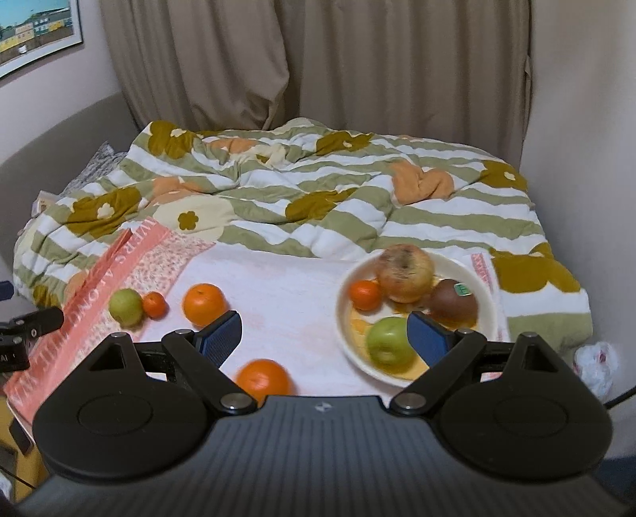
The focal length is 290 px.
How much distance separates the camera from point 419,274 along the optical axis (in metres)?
0.331

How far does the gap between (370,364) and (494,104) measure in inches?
54.32

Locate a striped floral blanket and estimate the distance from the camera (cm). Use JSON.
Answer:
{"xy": [357, 222], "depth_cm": 74.8}

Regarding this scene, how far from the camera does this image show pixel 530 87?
35.32 inches

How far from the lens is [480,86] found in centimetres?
110.2

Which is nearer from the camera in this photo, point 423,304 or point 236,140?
point 423,304

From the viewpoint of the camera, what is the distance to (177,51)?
1.143m

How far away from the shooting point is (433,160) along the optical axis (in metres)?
1.053

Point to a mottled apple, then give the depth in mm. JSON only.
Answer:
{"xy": [404, 273], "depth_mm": 334}

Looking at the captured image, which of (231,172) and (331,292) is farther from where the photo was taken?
(231,172)

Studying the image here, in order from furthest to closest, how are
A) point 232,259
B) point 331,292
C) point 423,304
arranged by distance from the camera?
point 232,259 → point 331,292 → point 423,304

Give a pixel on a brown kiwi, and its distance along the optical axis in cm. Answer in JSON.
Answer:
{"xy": [453, 303], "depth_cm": 31.8}

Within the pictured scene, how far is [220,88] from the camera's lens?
1260 mm

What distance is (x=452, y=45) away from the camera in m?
0.994

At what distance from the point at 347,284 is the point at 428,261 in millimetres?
104

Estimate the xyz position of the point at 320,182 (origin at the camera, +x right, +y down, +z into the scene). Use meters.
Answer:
(-0.005, -0.203, 0.962)

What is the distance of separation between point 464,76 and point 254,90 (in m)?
0.985

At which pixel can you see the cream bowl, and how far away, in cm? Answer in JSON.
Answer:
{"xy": [491, 318], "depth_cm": 30.7}

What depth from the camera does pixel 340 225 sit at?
0.726 meters

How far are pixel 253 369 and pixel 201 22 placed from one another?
1.489m

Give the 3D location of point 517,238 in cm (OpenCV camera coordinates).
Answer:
(54.2, -1.9, 69.6)
